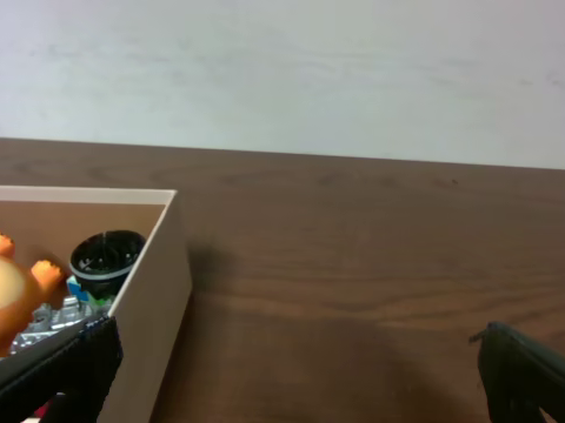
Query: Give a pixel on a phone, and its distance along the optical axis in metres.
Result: phone not found
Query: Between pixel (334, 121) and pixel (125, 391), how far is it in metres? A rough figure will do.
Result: 0.47
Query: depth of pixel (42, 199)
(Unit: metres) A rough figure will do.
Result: 0.31
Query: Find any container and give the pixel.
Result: (151, 293)
